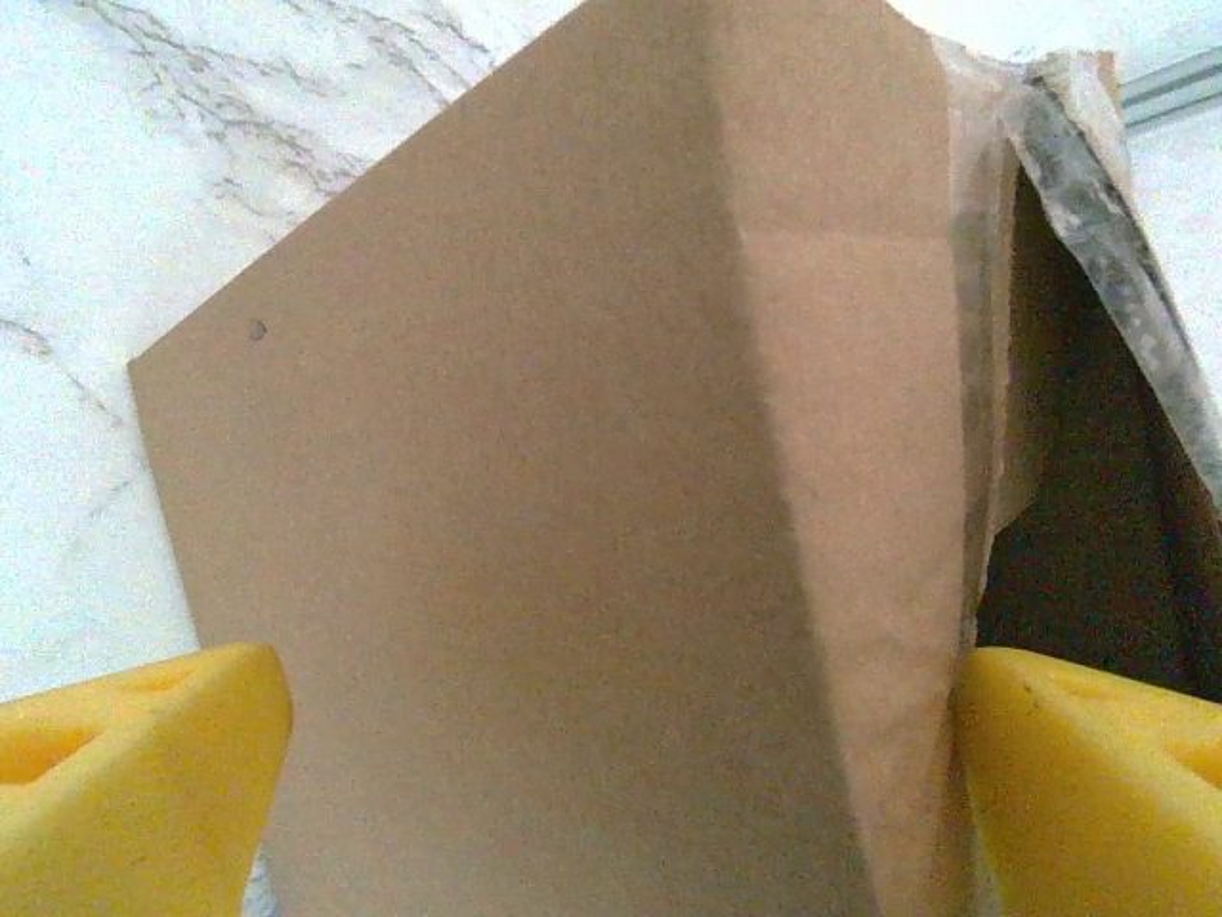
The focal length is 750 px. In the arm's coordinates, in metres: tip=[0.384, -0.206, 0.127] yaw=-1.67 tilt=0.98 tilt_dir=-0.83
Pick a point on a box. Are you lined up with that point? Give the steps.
Box: at (596, 457)
Going straight down, the gripper lands at: (615, 688)
Error right in the picture ≈ -0.009 m
Error up in the picture ≈ 0.028 m
Picture right, in the arm's axes = (cos(yaw), sin(yaw)) = (cos(-1.67), sin(-1.67)) = (-0.099, -0.995)
Picture up, in the arm's axes = (-sin(yaw), cos(yaw)) = (0.995, -0.099)
Move = error right · picture right + error up · picture up = -0.009 · (-0.099, -0.995) + 0.028 · (0.995, -0.099) = (0.029, 0.006) m
New position = tip + move = (0.384, -0.206) + (0.029, 0.006) = (0.413, -0.200) m
Length of the move = √(0.029² + 0.006²) = 0.030 m
Lined up (within 0.02 m)? 0.030 ≥ 0.02, so no
